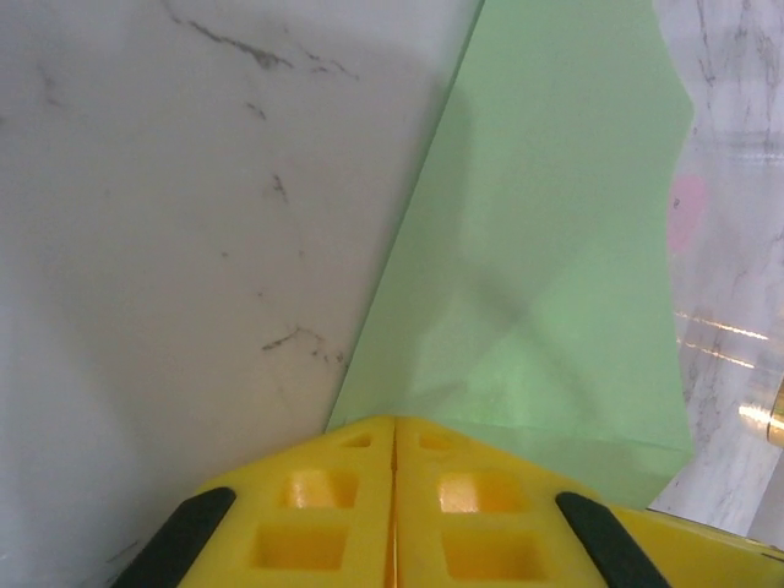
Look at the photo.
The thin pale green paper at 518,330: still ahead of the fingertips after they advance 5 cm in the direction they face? No
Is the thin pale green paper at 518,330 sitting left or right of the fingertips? Right
